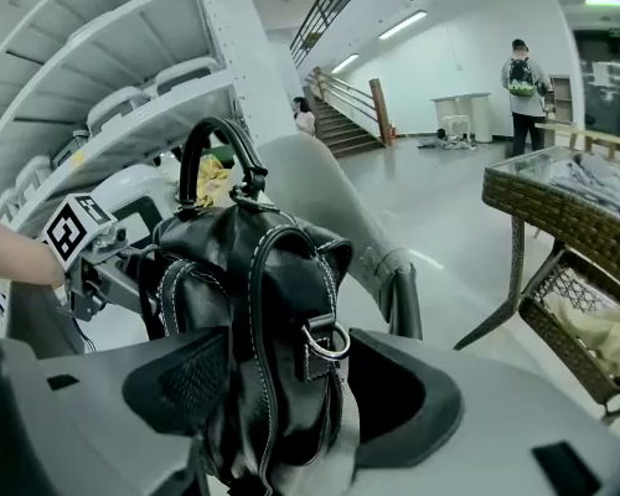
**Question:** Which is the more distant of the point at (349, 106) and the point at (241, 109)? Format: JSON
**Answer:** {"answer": "point at (349, 106)"}

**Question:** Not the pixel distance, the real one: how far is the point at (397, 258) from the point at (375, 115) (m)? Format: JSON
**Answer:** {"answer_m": 4.31}

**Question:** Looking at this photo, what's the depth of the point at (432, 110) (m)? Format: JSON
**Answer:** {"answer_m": 2.82}

